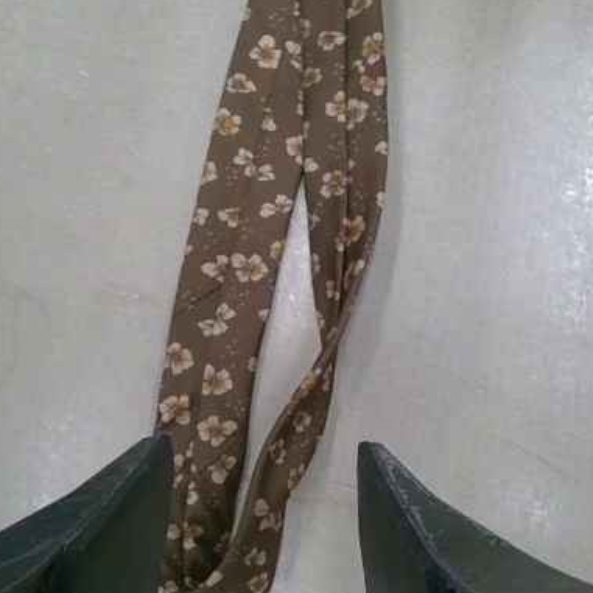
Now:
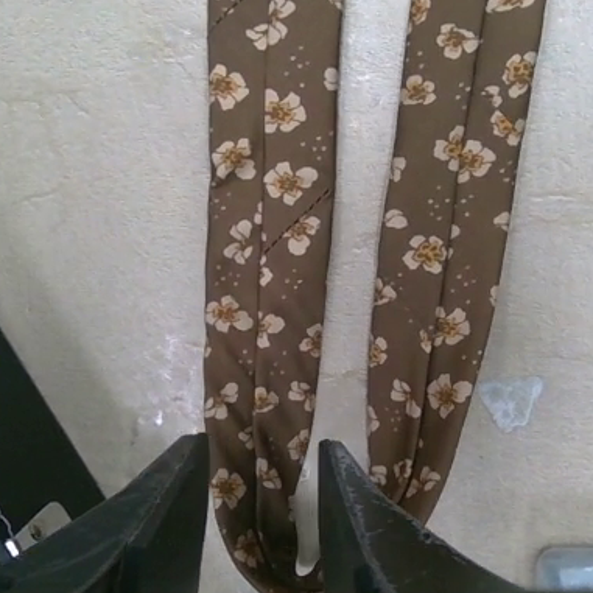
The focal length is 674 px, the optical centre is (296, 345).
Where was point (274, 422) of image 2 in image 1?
hidden
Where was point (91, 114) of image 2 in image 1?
[49, 322]
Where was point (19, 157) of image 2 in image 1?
out of view
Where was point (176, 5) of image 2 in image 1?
[135, 275]
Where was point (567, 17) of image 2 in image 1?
[382, 375]
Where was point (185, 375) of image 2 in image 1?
hidden
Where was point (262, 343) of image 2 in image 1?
hidden
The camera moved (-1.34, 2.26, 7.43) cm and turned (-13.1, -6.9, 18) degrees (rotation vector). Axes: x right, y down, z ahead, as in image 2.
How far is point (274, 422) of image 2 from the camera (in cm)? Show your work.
In image 1: hidden, so can't triangulate
Depth by eye ≈ 19.1 cm
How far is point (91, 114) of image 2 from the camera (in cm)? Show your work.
In image 1: (49, 322)
Lens distortion: small
Corrected for the turn = (49, 322) rotated by (13.1, 6.9, -18) degrees = (113, 235)
Disparity in y = 235 − 114 = 121 px
Pixels from centre = 235 − 345 = -110 px
Depth = (focal length × move down − pixels from centre × move ahead) ÷ disparity = (674 × 2.26 − (-110) × 7.43) ÷ 121 = (1523.24 − (-817.3)) ÷ 121 = 2340.54 ÷ 121 = 19.3 cm
